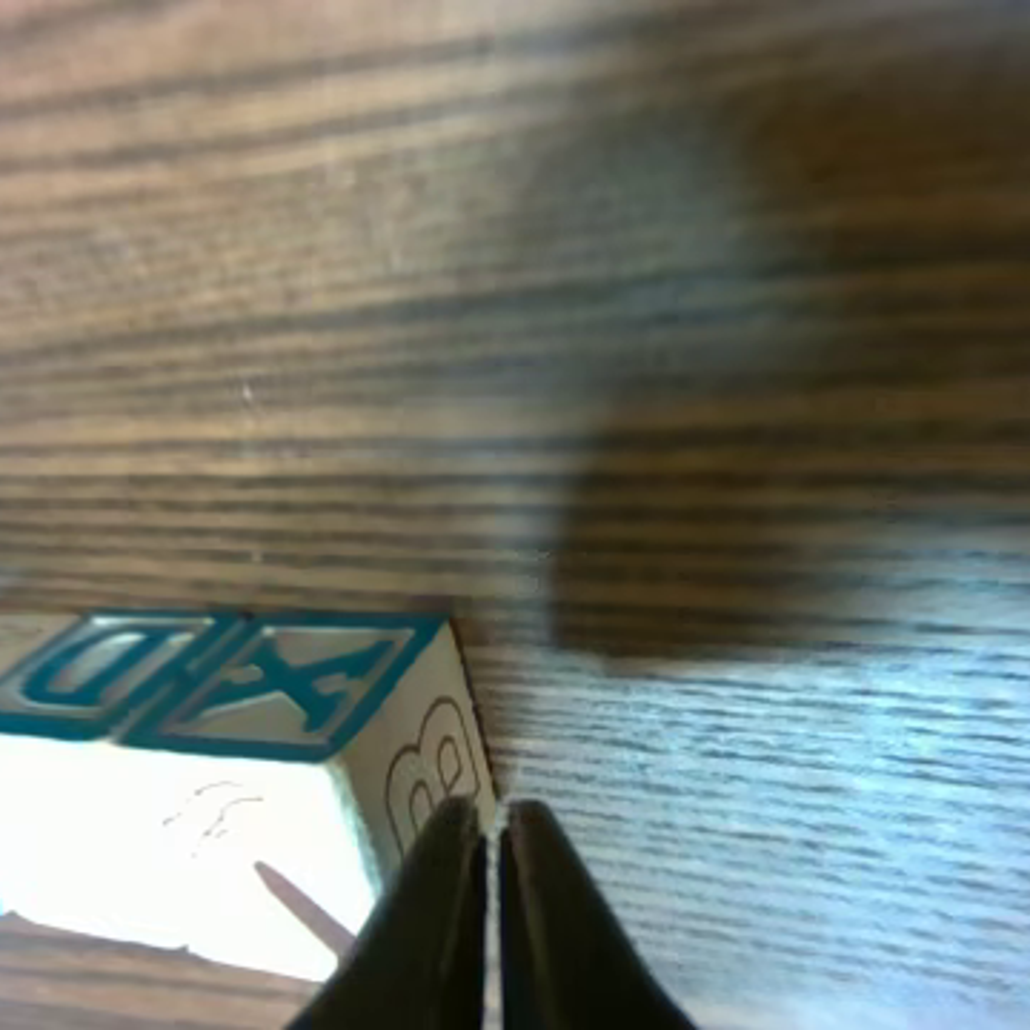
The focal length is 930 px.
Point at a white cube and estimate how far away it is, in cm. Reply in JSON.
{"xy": [147, 776], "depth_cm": 10.1}
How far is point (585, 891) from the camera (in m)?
0.072
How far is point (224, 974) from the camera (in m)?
0.165
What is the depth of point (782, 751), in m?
0.105
